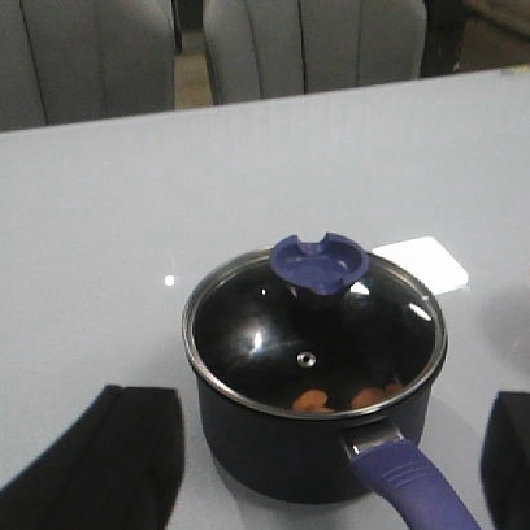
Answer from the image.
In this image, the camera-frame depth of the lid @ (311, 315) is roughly 15.4 inches.
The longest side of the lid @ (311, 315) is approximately 6.5 inches.
